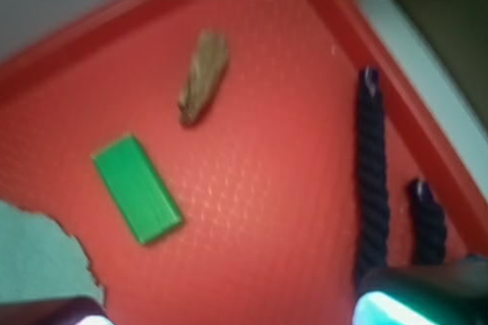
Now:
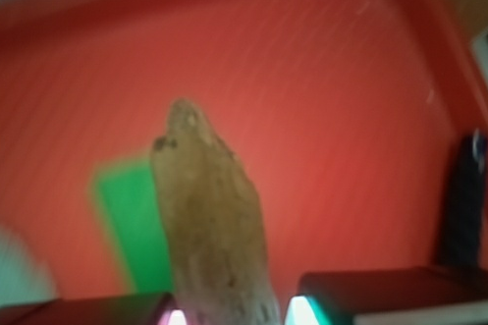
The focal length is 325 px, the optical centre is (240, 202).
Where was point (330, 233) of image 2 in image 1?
[273, 171]
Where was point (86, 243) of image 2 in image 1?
[97, 211]
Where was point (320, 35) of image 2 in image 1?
[239, 27]
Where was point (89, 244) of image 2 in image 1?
[100, 212]
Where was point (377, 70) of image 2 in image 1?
[289, 40]
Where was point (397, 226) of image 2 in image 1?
[327, 155]
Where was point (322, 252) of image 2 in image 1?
[269, 187]
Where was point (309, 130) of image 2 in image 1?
[242, 98]
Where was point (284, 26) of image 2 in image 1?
[210, 27]
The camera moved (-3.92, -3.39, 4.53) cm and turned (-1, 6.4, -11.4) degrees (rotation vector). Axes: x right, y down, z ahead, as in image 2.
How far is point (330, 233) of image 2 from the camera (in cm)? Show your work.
Match in image 1: (273, 171)
Lens distortion: small
Corrected for the turn = (273, 171) rotated by (1, -6.4, 11.4) degrees = (243, 169)
Shift in x = 243 − 330 = -87 px
Pixels from centre = 243 − 240 = 3 px
Depth = (focal length × move right − pixels from centre × move ahead) ÷ shift = (325 × (-3.92) − 3 × 4.53) ÷ (-87) = (-1274 − 13.59) ÷ (-87) = -1287.59 ÷ (-87) = 14.8 cm
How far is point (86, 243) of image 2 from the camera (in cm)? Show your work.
Match in image 1: (97, 211)
Lens distortion: small
Corrected for the turn = (97, 211) rotated by (1, -6.4, 11.4) degrees = (53, 172)
Shift in y = 172 − 243 = -71 px
Pixels from centre = 172 − 202 = -30 px
Depth = (focal length × move down − pixels from centre × move ahead) ÷ shift = (325 × (-3.39) − (-30) × 4.53) ÷ (-71) = (-1101.75 − (-135.9)) ÷ (-71) = -965.85 ÷ (-71) = 13.6 cm
